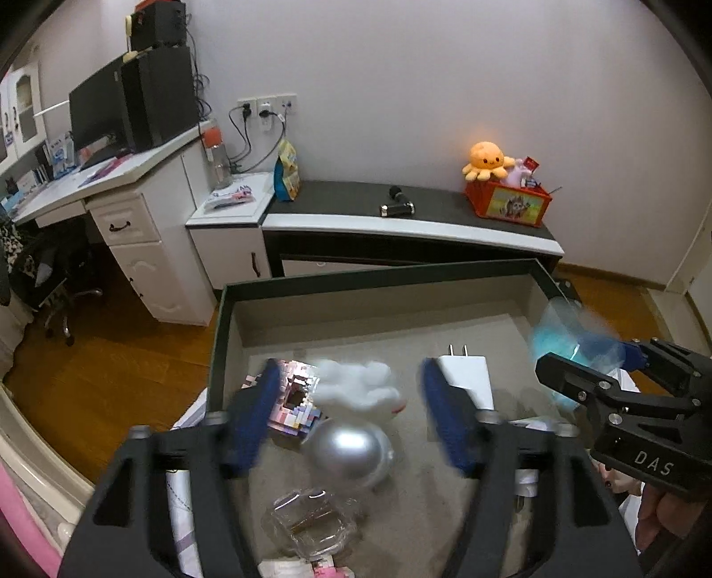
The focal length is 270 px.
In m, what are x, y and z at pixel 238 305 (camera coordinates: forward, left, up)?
(0.196, 0.084, -0.010)

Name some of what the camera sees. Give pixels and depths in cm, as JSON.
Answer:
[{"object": "white plug", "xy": [467, 378], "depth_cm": 17.5}, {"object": "dark open box", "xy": [223, 329], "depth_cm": 17.1}, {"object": "pink block toy", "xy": [292, 403], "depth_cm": 16.1}]

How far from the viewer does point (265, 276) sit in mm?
1033

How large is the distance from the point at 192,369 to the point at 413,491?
1.047 metres

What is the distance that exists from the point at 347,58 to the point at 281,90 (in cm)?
28.7

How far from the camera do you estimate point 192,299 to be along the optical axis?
961 millimetres

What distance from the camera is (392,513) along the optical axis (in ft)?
0.429

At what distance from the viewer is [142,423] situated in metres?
0.739

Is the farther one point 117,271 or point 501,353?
point 117,271

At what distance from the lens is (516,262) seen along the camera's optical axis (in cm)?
22.2

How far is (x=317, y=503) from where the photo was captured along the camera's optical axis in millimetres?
132

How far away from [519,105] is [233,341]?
4.197ft

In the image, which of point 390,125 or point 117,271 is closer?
point 390,125

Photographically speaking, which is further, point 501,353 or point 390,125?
point 390,125

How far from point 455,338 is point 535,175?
125.2 cm

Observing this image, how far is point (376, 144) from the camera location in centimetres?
99.6

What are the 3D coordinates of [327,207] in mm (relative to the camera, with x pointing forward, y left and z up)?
(955, 80, 307)

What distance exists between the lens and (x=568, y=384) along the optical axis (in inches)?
3.85
